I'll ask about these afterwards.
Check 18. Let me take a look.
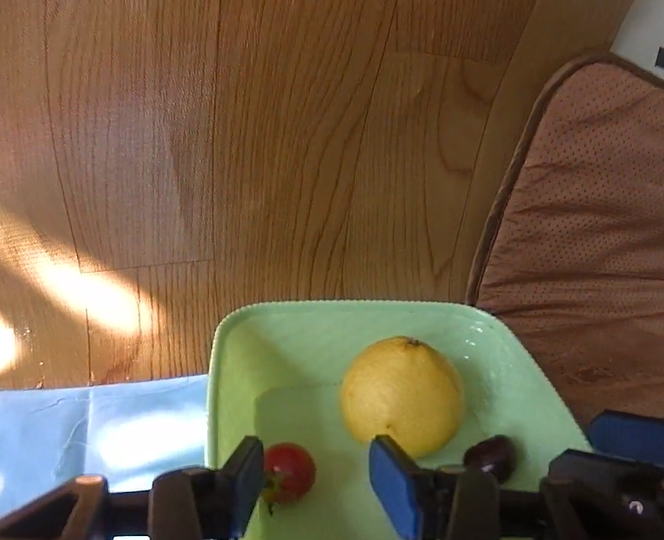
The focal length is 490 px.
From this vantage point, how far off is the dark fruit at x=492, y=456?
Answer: 8.7 inches.
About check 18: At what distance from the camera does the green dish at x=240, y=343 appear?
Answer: 10.2 inches.
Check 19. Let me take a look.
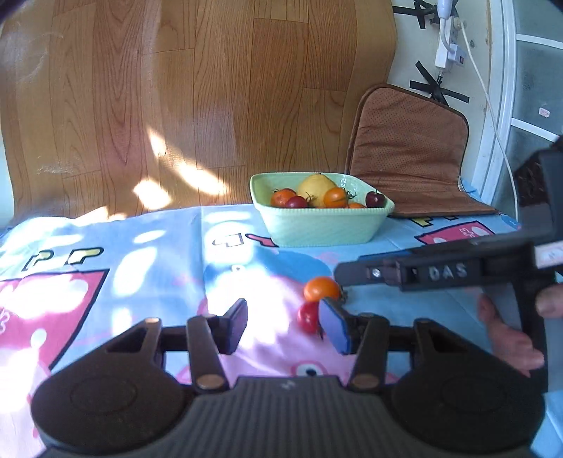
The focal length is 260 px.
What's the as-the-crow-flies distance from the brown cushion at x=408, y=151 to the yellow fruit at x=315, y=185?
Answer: 11.5 inches.
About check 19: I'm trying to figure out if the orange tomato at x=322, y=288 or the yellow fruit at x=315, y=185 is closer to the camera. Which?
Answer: The orange tomato.
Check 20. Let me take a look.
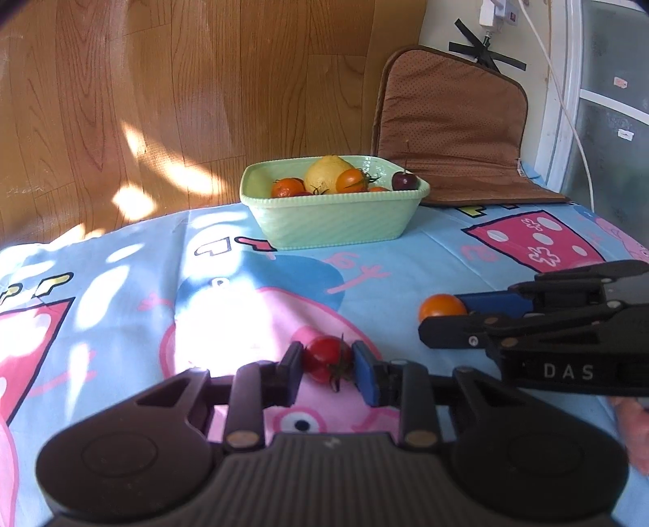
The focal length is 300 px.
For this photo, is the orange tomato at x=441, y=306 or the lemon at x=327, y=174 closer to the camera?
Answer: The orange tomato.
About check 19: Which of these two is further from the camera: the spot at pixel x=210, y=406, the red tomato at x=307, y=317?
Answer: The red tomato at x=307, y=317.
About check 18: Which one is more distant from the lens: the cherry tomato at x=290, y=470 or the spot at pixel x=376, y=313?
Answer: The spot at pixel x=376, y=313.
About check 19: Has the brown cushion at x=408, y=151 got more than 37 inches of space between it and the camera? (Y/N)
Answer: N.
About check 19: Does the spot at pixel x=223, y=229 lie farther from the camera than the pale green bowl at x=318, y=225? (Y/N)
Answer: Y.
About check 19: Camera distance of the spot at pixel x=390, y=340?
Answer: 3.6 inches.
